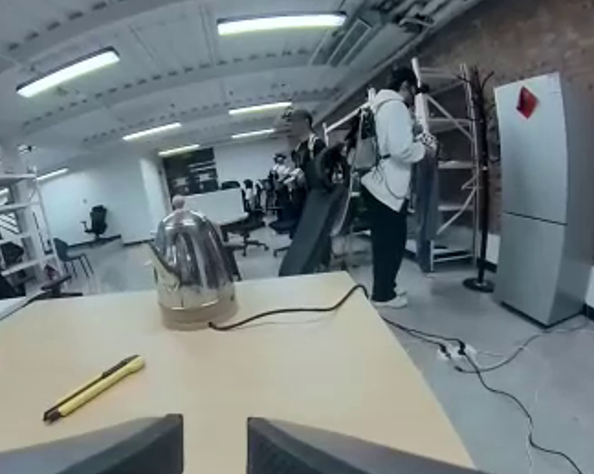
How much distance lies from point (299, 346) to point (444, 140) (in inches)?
134.60

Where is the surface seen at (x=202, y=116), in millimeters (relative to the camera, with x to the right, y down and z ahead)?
(-1565, -2198, 4613)

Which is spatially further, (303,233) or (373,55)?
(373,55)

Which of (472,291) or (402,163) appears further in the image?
(472,291)

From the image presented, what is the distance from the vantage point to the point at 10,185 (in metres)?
2.685

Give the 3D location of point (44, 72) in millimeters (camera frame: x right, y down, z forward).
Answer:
(-2580, -2002, 2067)

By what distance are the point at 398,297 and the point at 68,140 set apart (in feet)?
18.469

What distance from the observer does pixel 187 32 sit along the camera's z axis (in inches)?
103.45

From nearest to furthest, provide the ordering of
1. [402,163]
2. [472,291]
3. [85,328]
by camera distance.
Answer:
[85,328] < [402,163] < [472,291]

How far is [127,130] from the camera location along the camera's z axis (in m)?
4.266

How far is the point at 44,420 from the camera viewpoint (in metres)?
0.197

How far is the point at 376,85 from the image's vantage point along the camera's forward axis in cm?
422.1

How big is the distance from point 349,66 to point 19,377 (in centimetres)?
494.1

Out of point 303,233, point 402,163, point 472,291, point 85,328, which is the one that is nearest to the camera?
point 85,328

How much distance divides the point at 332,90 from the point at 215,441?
19.140 feet

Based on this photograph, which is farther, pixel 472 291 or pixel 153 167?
pixel 153 167

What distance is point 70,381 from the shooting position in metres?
0.285

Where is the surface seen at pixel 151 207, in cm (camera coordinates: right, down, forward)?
(-260.3, -60.5, 458.5)

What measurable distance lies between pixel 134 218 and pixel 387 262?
4386mm

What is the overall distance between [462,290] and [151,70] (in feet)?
14.306

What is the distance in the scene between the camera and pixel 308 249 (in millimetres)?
921

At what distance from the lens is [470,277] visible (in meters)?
2.561

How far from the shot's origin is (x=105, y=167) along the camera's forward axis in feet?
13.919
